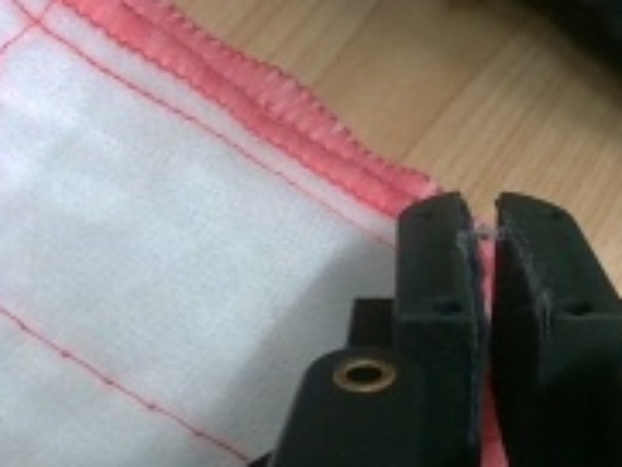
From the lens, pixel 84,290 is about 11.0 cm away.
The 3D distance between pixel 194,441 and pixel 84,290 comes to 2.7 cm.
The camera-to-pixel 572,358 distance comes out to 7.2 cm.
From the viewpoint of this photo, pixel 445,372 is 7.6 cm away.
